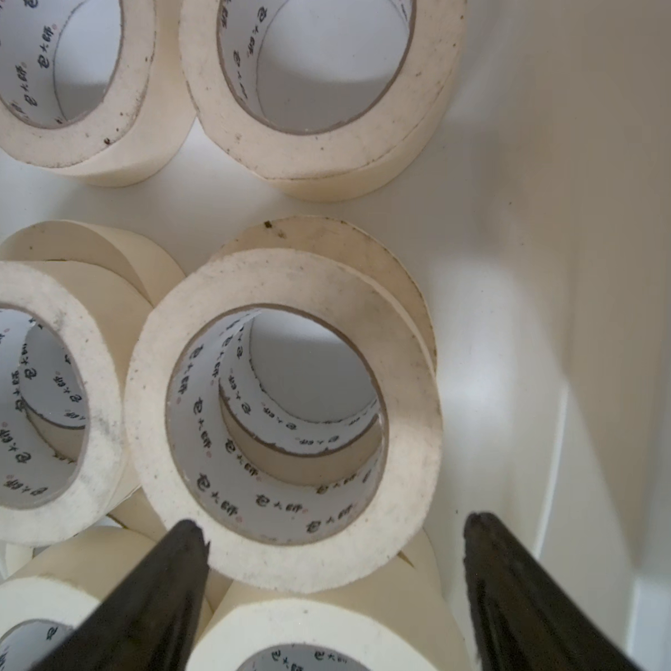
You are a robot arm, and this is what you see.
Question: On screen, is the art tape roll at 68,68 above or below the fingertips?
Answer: Above

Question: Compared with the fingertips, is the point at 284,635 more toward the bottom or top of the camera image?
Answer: Bottom

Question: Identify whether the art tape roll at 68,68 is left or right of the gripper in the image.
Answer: Left

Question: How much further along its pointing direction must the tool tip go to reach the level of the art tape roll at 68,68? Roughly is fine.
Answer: 0.18 m

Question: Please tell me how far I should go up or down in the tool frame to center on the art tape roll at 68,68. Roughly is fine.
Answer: Up: 0.12 m

